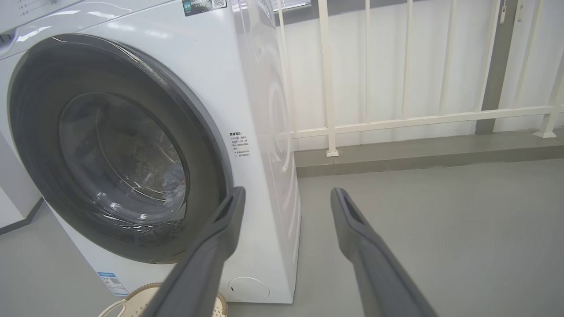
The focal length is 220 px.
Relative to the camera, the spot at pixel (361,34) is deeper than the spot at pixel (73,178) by 24 inches.
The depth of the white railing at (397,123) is 49 inches.
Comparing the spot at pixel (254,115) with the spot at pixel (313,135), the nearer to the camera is the spot at pixel (254,115).
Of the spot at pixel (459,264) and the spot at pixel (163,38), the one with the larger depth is the spot at pixel (459,264).
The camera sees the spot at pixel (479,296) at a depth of 21 inches.
